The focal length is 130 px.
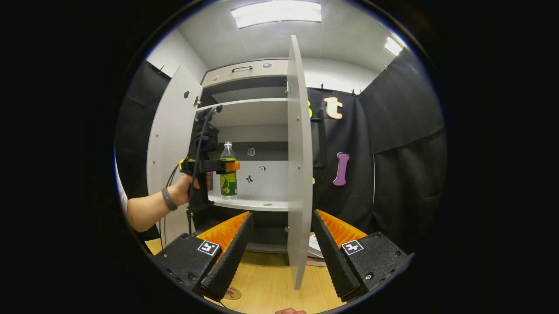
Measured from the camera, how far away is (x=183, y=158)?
450 millimetres

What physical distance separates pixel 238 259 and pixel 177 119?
1.840ft

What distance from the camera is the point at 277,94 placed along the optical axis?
1.968ft

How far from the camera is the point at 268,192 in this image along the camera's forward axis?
72.7 centimetres

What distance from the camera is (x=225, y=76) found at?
0.449 meters

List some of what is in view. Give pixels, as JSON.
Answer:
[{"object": "coaster", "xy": [232, 293]}, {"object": "shelf", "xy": [251, 203]}]

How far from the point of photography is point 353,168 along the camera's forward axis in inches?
38.05

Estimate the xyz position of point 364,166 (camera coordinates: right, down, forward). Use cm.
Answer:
(72.9, -0.6, 96.3)

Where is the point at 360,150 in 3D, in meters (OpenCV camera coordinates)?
(0.692, -0.168, 0.965)

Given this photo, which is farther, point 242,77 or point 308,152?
point 242,77

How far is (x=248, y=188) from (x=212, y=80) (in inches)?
29.02

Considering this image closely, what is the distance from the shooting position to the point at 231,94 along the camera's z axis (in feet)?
1.914

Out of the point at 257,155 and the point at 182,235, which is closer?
the point at 182,235

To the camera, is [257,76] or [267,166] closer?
[257,76]

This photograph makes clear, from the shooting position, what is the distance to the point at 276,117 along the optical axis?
60.1 cm

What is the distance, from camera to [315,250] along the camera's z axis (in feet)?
1.270

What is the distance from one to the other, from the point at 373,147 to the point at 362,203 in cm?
57.7

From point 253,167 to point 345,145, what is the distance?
0.746m
